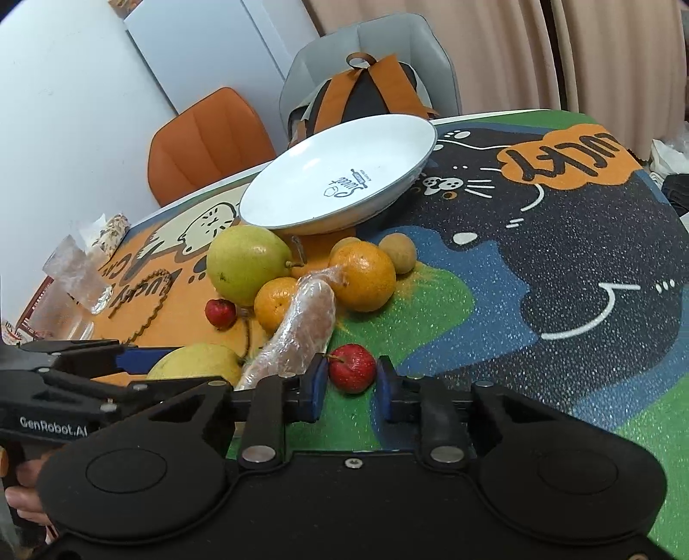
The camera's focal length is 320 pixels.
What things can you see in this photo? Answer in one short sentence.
I can see a gripper, several fruits, a large shallow bowl, a patterned table, two chairs, a backpack and curtains.

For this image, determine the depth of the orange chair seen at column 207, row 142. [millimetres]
The orange chair seen at column 207, row 142 sits about 994 mm away.

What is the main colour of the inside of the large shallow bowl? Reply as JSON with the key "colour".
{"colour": "white"}

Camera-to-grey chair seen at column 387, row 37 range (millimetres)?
The grey chair seen at column 387, row 37 sits about 607 mm away.

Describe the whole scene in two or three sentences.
A gripper reaches over a table covered with cartoon animal pictures, with a small round fruit between its jaws. More fruit, something wrapped in clear plastic and a wide, shallow bowl are on the table. Behind it are two chairs, a backpack and some curtains.

